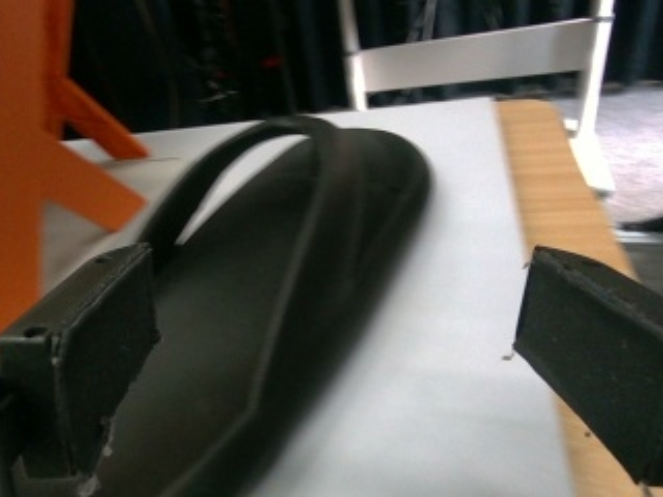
Between point (x=539, y=189) and point (x=390, y=88), how far is it? Answer in metres. Answer in JSON.
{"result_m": 1.49}

Depth estimate for point (x=539, y=189), please. Answer in metres. Answer in JSON.
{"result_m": 0.30}

For this image, is the camera closer to point (x=59, y=462) or not, when compared with point (x=177, y=69)? Answer in JSON.
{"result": true}

What's the distance from my viewpoint to point (x=347, y=466)? Answer in metres. Answer in JSON.
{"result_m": 0.15}

